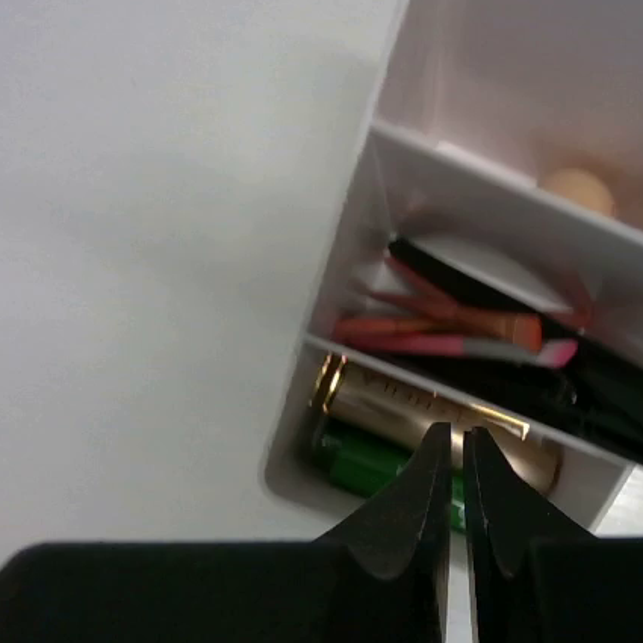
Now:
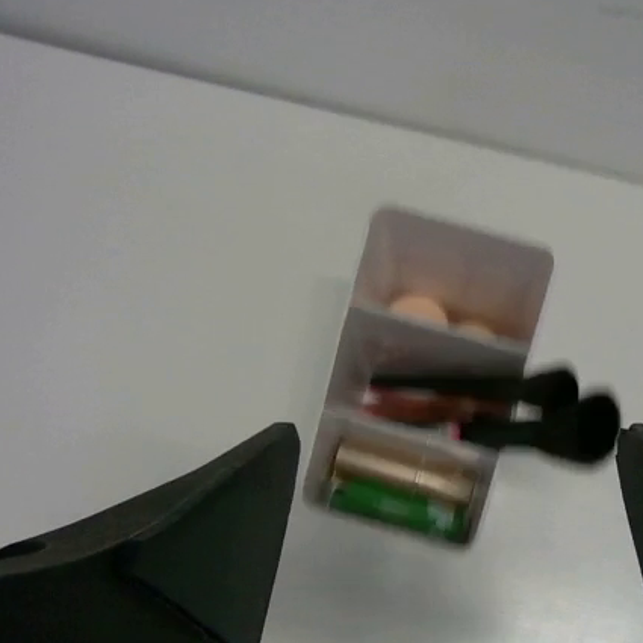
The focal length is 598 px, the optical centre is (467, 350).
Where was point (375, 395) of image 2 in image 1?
[397, 276]
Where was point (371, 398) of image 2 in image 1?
[390, 280]
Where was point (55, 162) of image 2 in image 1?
out of view
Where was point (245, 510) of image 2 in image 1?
on the gripper
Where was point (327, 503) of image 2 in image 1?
[309, 466]
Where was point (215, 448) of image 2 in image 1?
[138, 324]
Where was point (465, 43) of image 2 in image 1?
out of view
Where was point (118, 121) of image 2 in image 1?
out of view
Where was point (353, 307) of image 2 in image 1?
[376, 129]
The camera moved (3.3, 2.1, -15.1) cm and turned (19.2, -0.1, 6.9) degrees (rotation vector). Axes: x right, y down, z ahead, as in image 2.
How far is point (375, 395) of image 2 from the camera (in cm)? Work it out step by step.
Match in image 1: (397, 276)
Lens distortion: small
Without the rotation = (397, 276) rotated by (-19.2, 0.1, -6.9) degrees = (401, 487)
Parallax in y = 487 - 395 = 92 px
Pixels from centre = 487 - 350 = 137 px
Depth = (focal length · move down - pixels from centre · move ahead) / parallax = (598 · 2.1 - 137 · (-15.1)) / 92 = (1255.8 - (-2068.7)) / 92 = 3324.5 / 92 = 36.1 cm
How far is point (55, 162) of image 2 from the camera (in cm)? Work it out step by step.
Match in image 1: out of view, so can't triangulate
Estimated depth ≈ 44.0 cm
